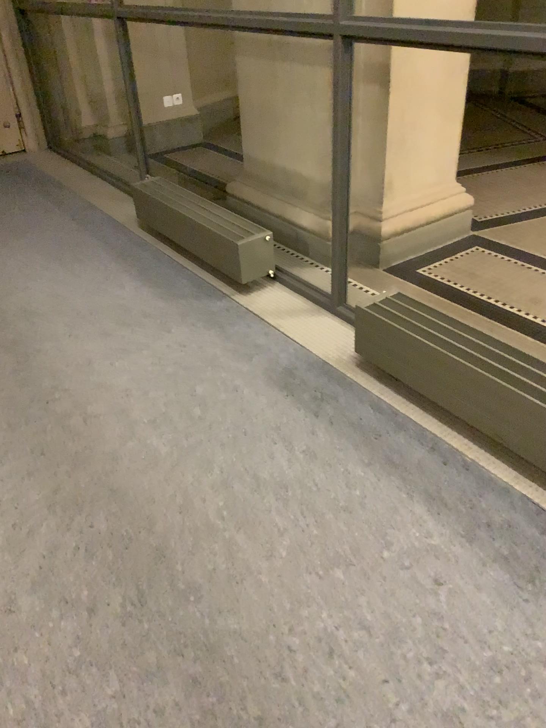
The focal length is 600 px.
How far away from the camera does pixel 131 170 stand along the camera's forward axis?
15.7 ft

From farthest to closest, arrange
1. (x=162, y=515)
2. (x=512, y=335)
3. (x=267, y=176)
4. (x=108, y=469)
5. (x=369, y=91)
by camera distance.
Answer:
(x=267, y=176) > (x=369, y=91) > (x=512, y=335) > (x=108, y=469) > (x=162, y=515)

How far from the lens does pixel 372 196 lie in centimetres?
312

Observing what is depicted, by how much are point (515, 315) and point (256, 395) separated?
3.95 ft

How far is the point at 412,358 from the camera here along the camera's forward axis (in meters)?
2.04

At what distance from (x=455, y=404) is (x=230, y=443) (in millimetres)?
756

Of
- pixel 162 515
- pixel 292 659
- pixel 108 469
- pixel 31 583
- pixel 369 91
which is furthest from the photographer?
pixel 369 91

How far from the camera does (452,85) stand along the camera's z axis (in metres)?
3.01

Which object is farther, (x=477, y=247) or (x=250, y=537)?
(x=477, y=247)

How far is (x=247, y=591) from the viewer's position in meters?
1.55

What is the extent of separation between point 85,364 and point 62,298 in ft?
2.24

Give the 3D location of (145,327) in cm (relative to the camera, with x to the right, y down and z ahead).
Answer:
(-58, -13, 275)

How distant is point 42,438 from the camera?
2.11m

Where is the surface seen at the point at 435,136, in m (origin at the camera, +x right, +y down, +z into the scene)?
(0.84, -1.13, 3.09)

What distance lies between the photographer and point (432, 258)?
3217mm

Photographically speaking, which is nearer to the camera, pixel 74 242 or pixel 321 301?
pixel 321 301

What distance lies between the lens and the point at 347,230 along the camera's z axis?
10.3 ft

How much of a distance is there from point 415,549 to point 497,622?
27cm

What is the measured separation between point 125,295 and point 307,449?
1.48 metres

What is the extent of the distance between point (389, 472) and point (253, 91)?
2406mm

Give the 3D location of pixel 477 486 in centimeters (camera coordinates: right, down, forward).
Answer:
(62, 39, 181)

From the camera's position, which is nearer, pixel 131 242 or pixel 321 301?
pixel 321 301

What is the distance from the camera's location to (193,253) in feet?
10.7
